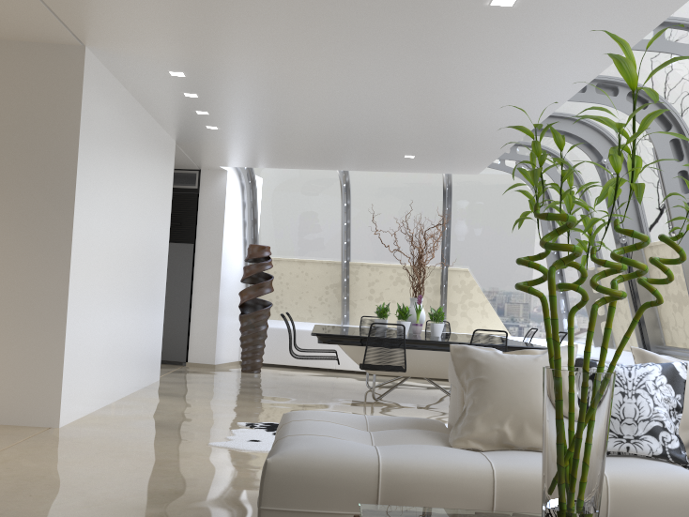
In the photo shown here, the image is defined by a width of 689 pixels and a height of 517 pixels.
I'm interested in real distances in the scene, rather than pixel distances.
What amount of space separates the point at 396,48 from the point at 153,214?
4.20m

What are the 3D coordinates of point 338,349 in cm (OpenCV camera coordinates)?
(-9, 140, 1274)

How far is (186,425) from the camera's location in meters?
6.76

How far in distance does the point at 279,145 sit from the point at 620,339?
4821 millimetres

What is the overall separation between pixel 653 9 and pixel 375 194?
797 cm

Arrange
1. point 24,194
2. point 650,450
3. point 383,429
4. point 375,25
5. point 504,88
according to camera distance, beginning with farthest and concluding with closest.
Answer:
point 504,88
point 24,194
point 375,25
point 383,429
point 650,450

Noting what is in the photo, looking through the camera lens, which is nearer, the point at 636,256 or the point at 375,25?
the point at 375,25

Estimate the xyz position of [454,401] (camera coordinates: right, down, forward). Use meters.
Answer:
(0.59, 0.76, 4.38)

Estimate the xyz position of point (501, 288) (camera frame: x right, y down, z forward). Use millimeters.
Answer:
(2389, 457, 12595)

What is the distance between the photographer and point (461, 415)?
3.83 meters

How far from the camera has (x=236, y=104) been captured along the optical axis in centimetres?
802

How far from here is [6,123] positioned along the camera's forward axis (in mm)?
6382

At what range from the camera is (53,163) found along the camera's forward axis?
637 centimetres

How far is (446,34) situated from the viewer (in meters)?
5.56

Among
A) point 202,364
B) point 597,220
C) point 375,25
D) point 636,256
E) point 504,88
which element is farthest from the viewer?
point 202,364

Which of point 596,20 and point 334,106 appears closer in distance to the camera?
point 596,20

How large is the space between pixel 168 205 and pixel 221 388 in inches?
89.8

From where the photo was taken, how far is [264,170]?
12.9m

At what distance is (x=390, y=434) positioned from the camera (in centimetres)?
386

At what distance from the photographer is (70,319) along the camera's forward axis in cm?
642

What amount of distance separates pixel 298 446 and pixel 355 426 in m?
0.83

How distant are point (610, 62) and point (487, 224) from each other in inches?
260

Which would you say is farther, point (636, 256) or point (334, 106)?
point (636, 256)
